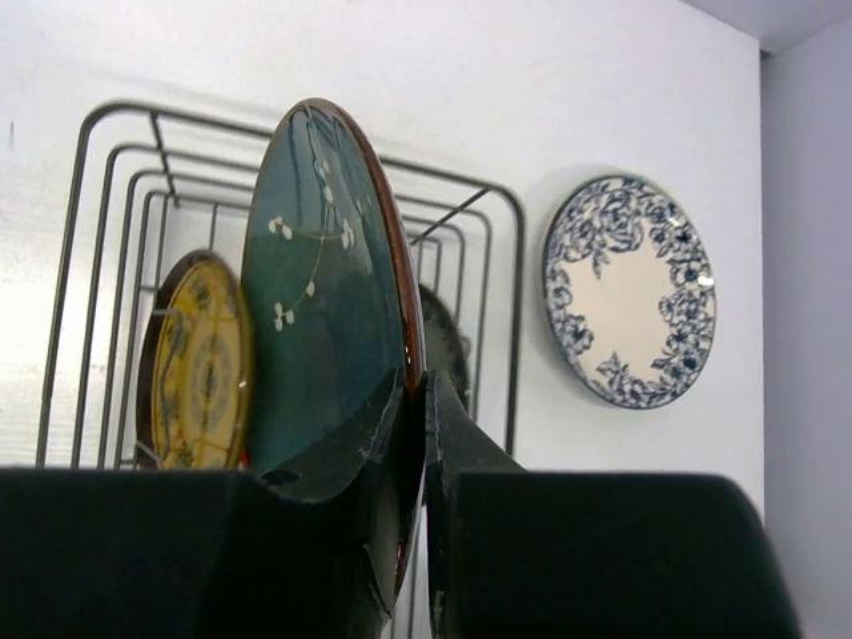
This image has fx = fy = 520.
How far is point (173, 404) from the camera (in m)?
0.314
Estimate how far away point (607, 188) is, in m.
0.491
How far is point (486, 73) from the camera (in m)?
0.477
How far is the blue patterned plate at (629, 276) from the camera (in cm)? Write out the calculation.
Physical size ≈ 21.9 cm
Opposite edges: (629, 176), (629, 408)
Apparent size = 408 - 176 = 232 px
Distance = focal length * physical size / apparent size = 520 * 21.9 / 232 = 49.1 cm
